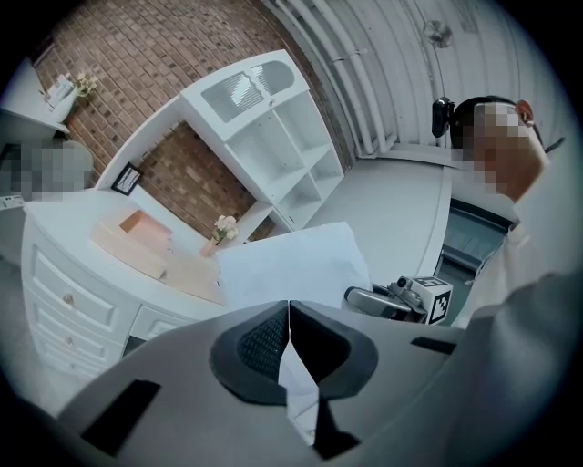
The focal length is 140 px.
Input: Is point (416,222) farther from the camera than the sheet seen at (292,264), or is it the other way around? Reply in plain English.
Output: Point (416,222), I'd say.
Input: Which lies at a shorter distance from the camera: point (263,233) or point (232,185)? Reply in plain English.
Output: Point (232,185), I think.
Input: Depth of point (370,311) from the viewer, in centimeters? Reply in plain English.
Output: 17.2 cm from the camera.
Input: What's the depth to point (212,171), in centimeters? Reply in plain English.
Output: About 78.7 cm from the camera.
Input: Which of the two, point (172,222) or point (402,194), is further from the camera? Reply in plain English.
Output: Point (402,194) lies farther out.
